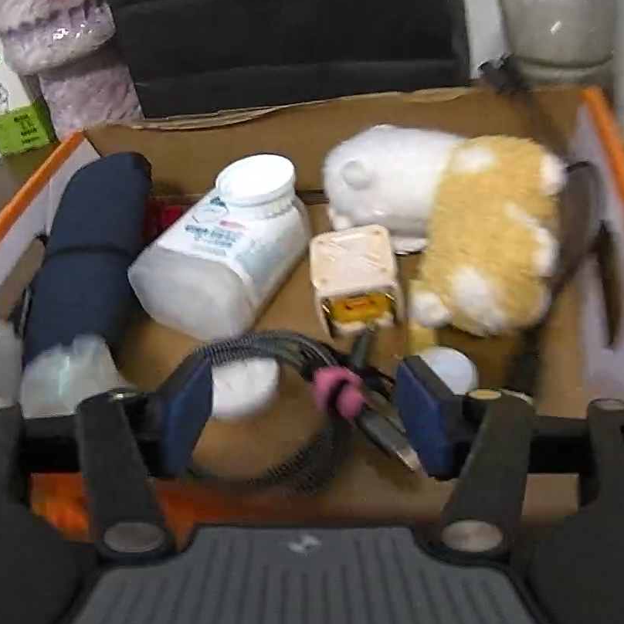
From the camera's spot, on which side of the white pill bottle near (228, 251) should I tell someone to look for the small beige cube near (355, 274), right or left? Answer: right
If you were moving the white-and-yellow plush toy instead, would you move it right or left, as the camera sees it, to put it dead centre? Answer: left
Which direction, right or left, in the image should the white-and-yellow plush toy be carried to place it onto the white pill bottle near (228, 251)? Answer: left
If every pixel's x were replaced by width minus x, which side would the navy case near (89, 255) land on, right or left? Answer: right
